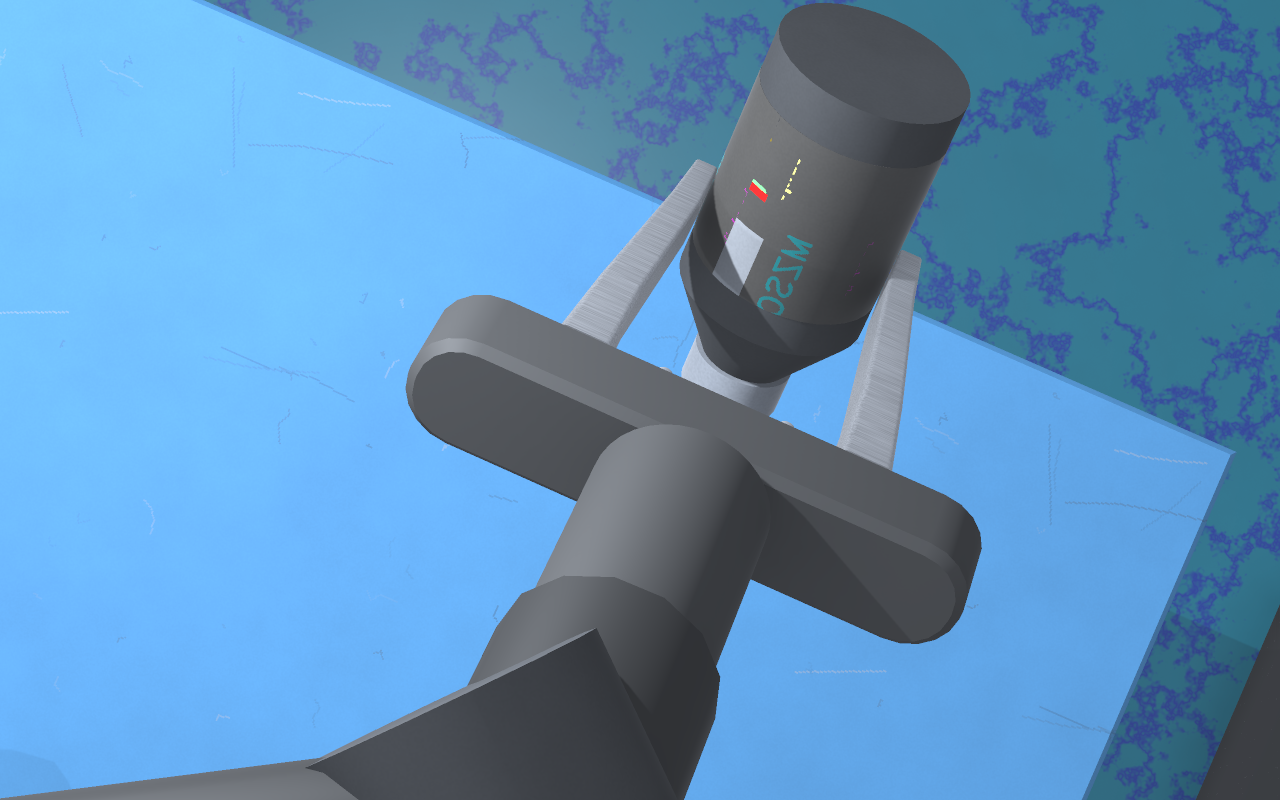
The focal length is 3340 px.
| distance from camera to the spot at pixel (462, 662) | 122.6 centimetres |
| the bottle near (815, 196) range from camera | 91.4 centimetres |
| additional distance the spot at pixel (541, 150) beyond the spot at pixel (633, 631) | 48.8 centimetres |
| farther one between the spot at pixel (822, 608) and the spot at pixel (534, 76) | The spot at pixel (534, 76) |
